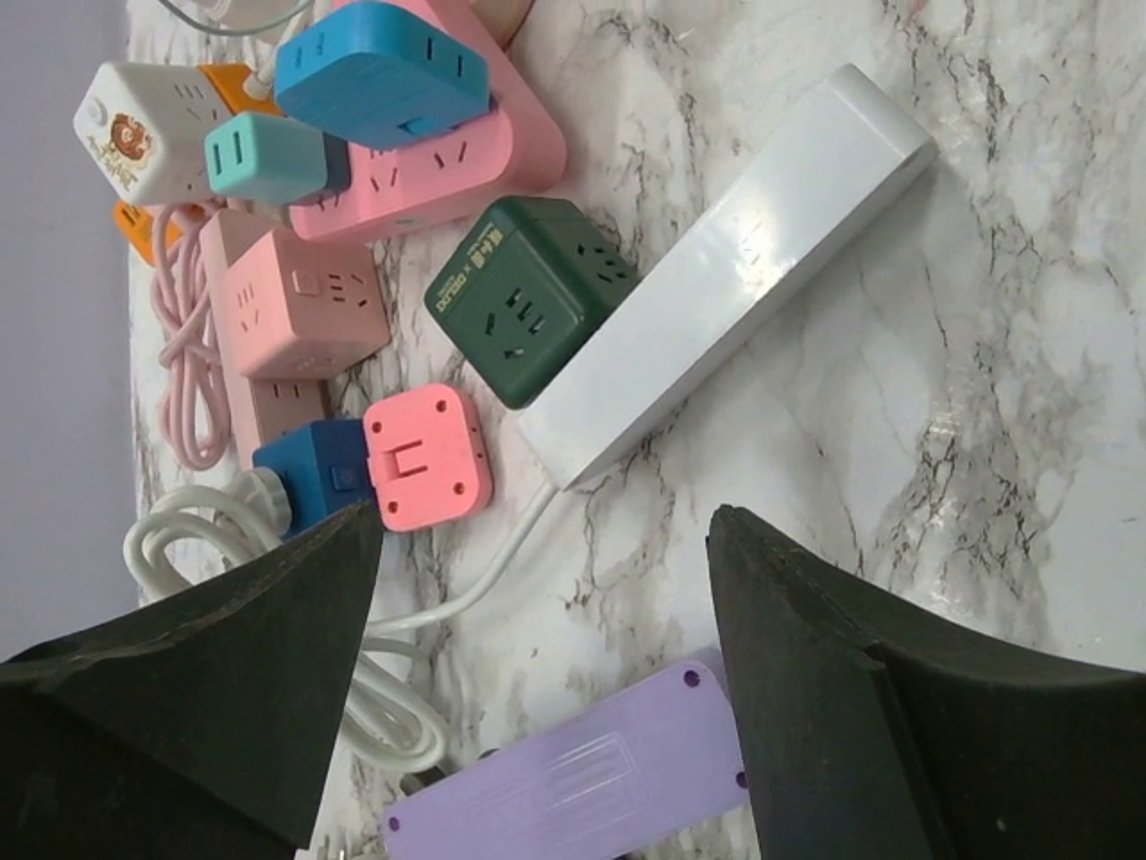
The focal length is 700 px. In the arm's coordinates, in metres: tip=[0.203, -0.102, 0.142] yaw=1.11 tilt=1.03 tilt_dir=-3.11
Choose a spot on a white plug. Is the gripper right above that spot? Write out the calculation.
White plug: pixel (849, 151)
Where the gripper would land: (788, 484)
Error right in the image: about 0.039 m
Error up in the image: about 0.093 m
Image right, in the arm's axes = (cos(yaw), sin(yaw)) = (cos(1.11), sin(1.11)) = (0.445, 0.896)
Image up, in the arm's axes = (-sin(yaw), cos(yaw)) = (-0.896, 0.445)
Move = error right * image right + error up * image up = 0.039 * (0.445, 0.896) + 0.093 * (-0.896, 0.445) = (-0.066, 0.076) m
New position = tip + move = (0.203, -0.102) + (-0.066, 0.076) = (0.137, -0.026) m
Distance to move = sqrt((-0.066)^2 + 0.076^2) = 0.101 m
Lined up (within 0.02 m)? 0.101 >= 0.02, so no
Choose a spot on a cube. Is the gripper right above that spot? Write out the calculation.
Cube: pixel (305, 314)
Where the gripper would land: (788, 484)
Error right in the image: about -0.222 m
Error up in the image: about 0.076 m
Image right, in the arm's axes = (cos(yaw), sin(yaw)) = (cos(1.11), sin(1.11)) = (0.445, 0.896)
Image up, in the arm's axes = (-sin(yaw), cos(yaw)) = (-0.896, 0.445)
Move = error right * image right + error up * image up = -0.222 * (0.445, 0.896) + 0.076 * (-0.896, 0.445) = (-0.167, -0.165) m
New position = tip + move = (0.203, -0.102) + (-0.167, -0.165) = (0.036, -0.267) m
Distance to move = sqrt((-0.167)^2 + (-0.165)^2) = 0.235 m
Lined up (within 0.02 m)? 0.235 >= 0.02, so no
